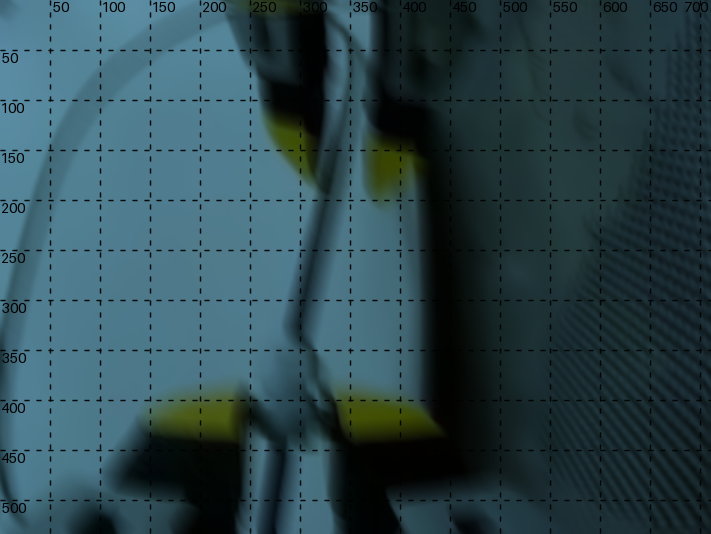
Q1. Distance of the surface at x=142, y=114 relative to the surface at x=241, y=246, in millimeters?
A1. 193

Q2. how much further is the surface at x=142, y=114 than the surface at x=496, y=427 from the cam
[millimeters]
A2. 142

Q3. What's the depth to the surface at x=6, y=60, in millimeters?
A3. 528

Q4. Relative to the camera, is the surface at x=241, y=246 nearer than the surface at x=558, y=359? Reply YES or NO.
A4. NO

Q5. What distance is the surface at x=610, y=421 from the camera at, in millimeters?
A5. 162

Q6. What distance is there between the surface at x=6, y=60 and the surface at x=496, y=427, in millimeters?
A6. 930

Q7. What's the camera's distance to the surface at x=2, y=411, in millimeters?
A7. 232

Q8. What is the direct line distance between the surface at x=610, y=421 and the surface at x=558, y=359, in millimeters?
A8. 44

